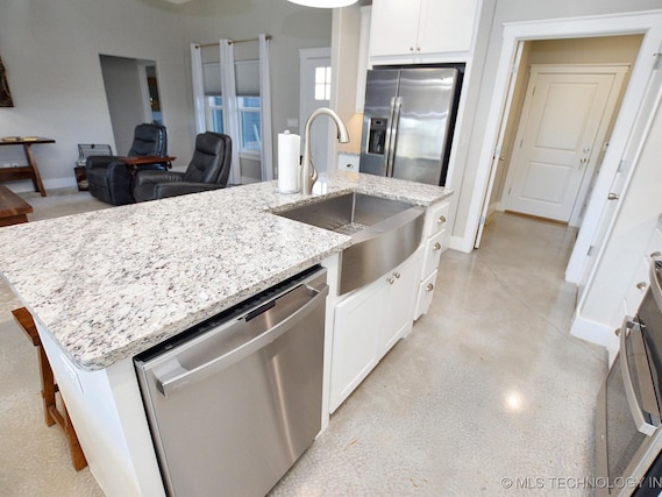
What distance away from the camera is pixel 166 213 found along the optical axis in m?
1.34

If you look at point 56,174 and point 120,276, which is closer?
point 120,276

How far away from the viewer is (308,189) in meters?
1.68

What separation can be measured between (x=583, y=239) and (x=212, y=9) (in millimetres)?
6664

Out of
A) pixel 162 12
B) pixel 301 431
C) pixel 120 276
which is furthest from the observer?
pixel 162 12

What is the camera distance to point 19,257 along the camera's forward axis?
92 cm

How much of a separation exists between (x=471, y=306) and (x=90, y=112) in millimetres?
6461

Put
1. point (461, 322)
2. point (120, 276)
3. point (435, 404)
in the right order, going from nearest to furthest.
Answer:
point (120, 276)
point (435, 404)
point (461, 322)

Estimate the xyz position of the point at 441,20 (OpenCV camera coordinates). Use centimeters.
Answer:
(91, -188, 268)

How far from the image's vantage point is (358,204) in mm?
2012

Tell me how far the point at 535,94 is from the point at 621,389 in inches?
176

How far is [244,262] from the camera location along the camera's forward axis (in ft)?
3.04

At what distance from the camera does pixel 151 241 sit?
3.46ft

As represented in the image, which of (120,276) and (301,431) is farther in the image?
(301,431)

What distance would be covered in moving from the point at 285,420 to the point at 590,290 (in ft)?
6.75

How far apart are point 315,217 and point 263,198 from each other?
0.30 m

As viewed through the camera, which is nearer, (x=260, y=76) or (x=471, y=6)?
(x=471, y=6)

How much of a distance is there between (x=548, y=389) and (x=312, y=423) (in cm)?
133

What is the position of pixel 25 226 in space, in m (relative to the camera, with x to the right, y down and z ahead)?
(-1.05, -0.08, 1.16)

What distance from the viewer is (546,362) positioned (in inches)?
76.8

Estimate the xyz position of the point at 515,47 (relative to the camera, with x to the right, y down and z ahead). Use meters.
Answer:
(1.63, -1.77, 2.85)

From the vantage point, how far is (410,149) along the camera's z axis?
10.2 ft

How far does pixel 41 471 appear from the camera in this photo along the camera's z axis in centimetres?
130
